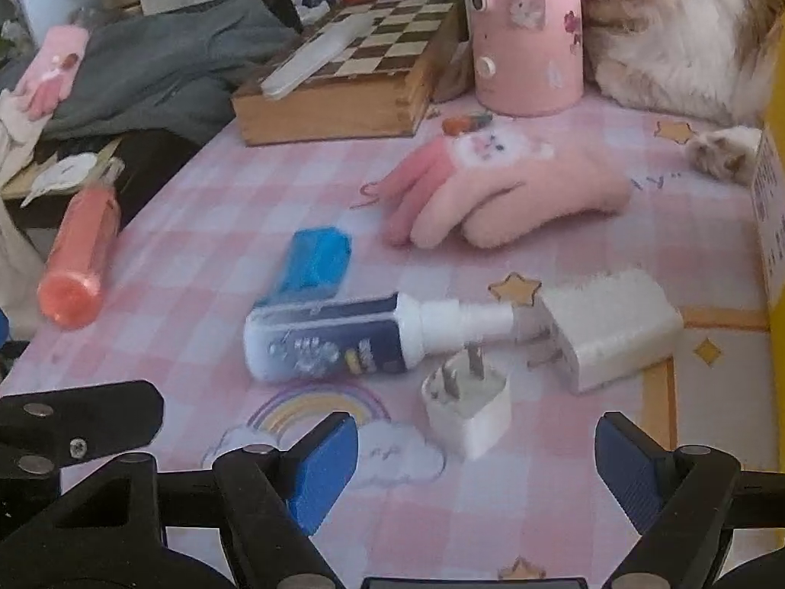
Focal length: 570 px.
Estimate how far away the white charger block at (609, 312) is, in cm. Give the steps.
True size ≈ 4.4 cm
Endpoints: (593, 276), (635, 372)
Size in pixels = √((635 − 593)² + (372 − 276)²) = 105 px
Distance = focal length × true size / size in pixels = 570 × 4.4 / 105 = 23.9 cm
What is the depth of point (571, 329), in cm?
22.2
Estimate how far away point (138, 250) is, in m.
0.339
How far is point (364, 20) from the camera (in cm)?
47.8
